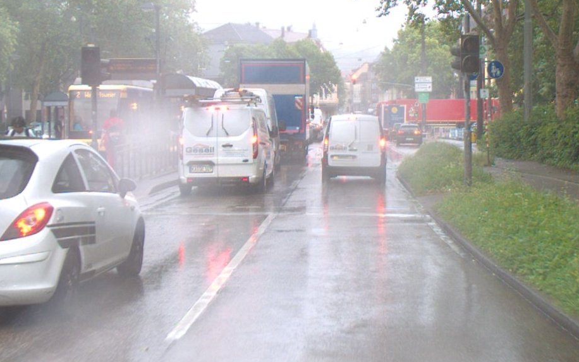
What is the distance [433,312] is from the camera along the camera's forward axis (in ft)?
29.9

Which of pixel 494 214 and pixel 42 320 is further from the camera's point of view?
pixel 494 214

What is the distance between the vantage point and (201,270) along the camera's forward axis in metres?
23.1

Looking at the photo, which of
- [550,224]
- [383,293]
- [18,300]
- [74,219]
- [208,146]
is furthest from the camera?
[208,146]

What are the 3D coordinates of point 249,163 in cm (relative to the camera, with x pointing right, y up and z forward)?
(-89, 37, 2294)

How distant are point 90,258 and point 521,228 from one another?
5490 millimetres

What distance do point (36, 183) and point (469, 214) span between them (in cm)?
947

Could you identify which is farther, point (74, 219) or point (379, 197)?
point (379, 197)

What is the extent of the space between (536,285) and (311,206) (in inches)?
1166

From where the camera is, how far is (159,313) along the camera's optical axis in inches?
368

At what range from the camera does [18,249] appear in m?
7.81

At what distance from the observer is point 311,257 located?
3929 cm

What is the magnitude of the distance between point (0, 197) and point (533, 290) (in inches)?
193

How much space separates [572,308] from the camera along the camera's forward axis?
27.8ft

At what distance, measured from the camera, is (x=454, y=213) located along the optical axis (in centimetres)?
1713

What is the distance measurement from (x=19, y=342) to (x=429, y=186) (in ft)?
52.9

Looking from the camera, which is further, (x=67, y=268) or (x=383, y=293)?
(x=383, y=293)

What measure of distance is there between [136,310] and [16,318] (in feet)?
5.97

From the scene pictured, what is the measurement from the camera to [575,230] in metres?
11.6

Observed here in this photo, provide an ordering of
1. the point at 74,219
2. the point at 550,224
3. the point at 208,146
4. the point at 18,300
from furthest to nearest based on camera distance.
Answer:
the point at 208,146
the point at 550,224
the point at 74,219
the point at 18,300

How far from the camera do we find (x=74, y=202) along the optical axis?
334 inches

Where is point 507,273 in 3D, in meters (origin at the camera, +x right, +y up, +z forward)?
(2.34, -0.95, 10.91)

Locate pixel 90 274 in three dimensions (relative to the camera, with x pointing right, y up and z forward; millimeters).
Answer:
(-1658, -739, 8774)
